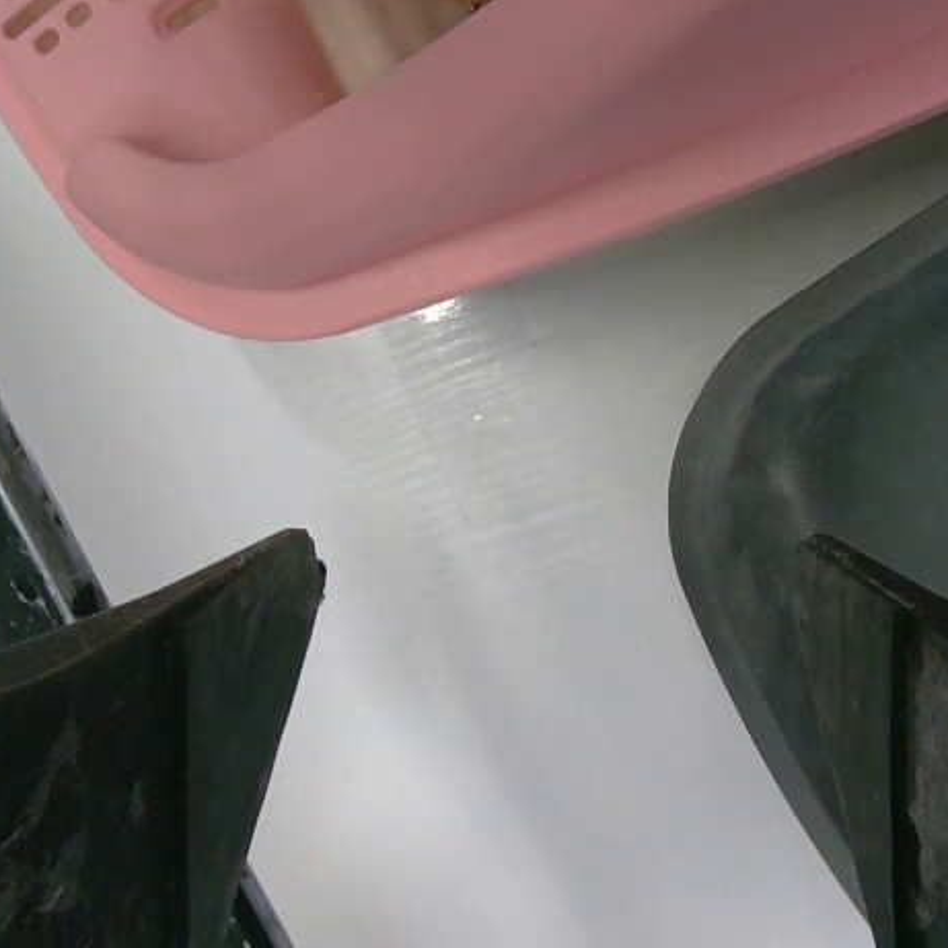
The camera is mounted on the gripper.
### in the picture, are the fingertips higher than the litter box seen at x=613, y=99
no

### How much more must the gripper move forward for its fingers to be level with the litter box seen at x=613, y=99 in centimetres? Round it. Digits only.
4

